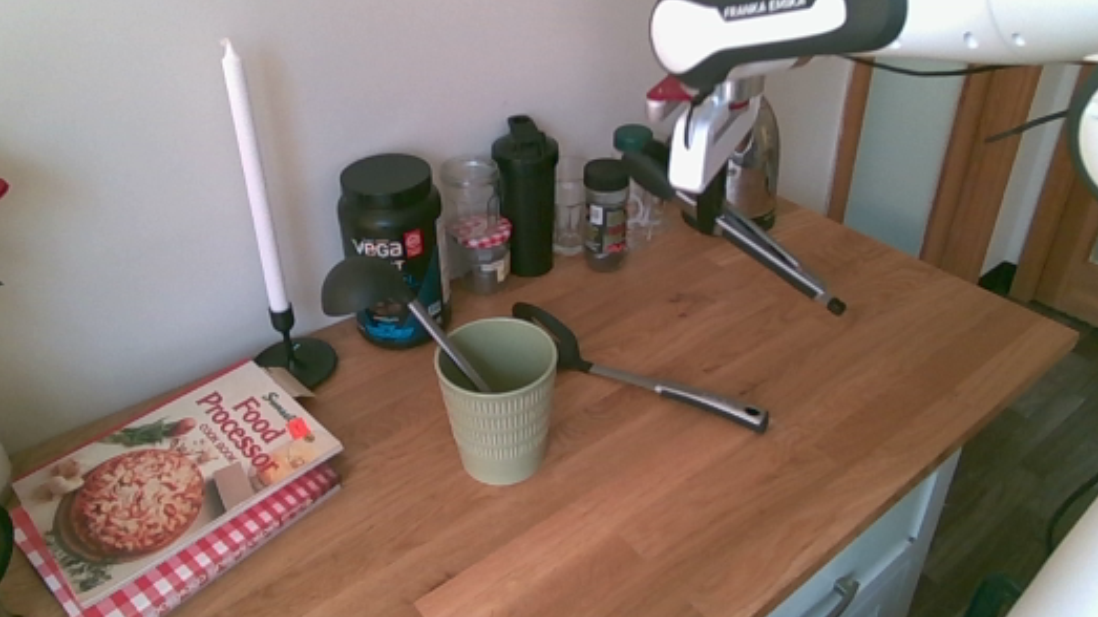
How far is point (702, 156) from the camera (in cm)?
81.4
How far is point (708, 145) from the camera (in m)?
0.822
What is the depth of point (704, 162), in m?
0.824
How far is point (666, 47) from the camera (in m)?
0.709
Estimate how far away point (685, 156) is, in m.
0.816
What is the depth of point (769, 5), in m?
0.608
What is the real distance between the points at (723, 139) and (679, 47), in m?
0.188
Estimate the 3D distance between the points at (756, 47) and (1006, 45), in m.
0.172
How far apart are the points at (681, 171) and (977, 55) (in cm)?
32.5
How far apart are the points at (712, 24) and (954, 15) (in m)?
0.188
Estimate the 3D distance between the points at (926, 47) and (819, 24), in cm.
7.1
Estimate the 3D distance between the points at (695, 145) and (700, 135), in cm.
1.1
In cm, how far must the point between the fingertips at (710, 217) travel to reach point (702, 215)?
1.3
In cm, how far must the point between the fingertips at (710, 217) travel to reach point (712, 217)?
1.3
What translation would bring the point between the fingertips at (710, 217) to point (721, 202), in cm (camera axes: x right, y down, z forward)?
0.8, -1.6, -1.6
